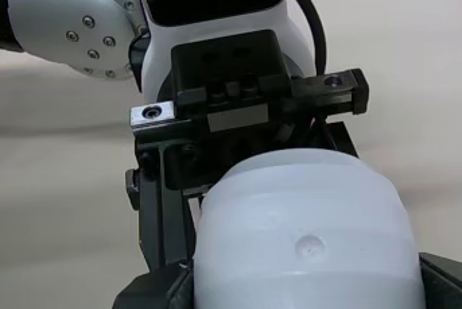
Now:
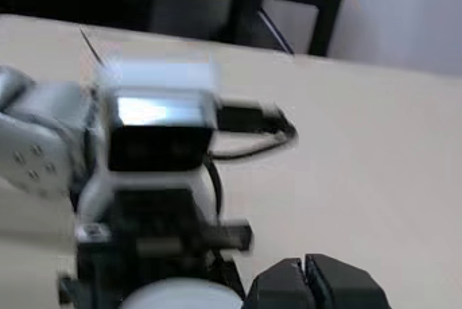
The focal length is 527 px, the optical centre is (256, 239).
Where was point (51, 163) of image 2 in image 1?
[109, 35]
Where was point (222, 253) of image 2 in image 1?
[328, 116]
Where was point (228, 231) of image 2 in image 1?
[332, 83]
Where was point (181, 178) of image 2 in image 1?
[257, 18]
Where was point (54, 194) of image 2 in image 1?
[123, 74]
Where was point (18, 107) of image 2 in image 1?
out of view
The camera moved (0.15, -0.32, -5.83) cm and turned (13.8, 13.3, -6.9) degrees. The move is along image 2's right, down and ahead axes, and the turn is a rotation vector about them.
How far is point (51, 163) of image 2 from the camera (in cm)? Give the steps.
Same point in image 1: (109, 35)
Lens distortion: small
With the camera's turn undone = (109, 35) rotated by (-13.8, -13.3, 6.9) degrees = (0, 136)
Disparity in x = 0 - 51 = -51 px
Pixels from centre = 0 - 256 = -256 px
Depth = (focal length * move right - pixels from centre * move ahead) / disparity = (527 * 0.15 - (-256) * (-5.83)) / (-51) = (79.05 - 1492.48) / (-51) = -1413.43 / (-51) = 27.7 cm
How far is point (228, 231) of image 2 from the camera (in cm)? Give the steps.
Same point in image 1: (332, 83)
Lens distortion: small
With the camera's turn undone = (332, 83) rotated by (-13.8, -13.3, 6.9) degrees = (218, 218)
Disparity in y = 218 - 231 = -13 px
Pixels from centre = 218 - 239 = -21 px
Depth = (focal length * move down - pixels from centre * move ahead) / disparity = (527 * (-0.32) - (-21) * (-5.83)) / (-13) = (-168.64 - 122.43) / (-13) = -291.07 / (-13) = 22.4 cm
